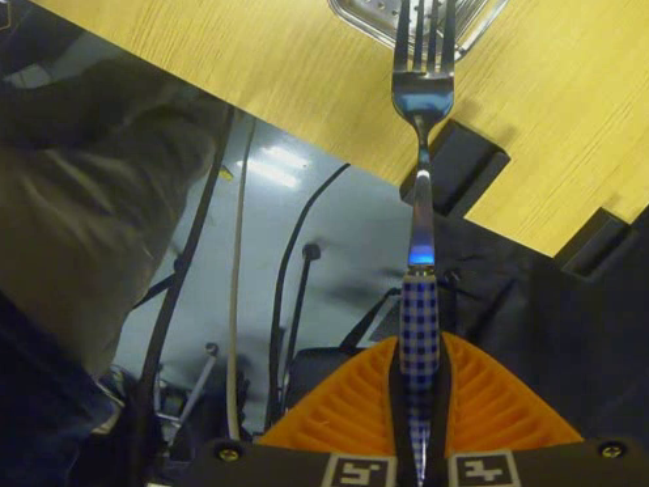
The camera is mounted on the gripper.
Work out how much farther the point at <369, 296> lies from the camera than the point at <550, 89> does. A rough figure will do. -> 132 cm
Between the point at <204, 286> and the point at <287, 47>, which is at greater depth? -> the point at <204, 286>
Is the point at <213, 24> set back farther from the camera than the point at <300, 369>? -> no
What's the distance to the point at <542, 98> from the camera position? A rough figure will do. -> 28 cm
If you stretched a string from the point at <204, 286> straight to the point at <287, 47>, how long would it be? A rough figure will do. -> 138 cm
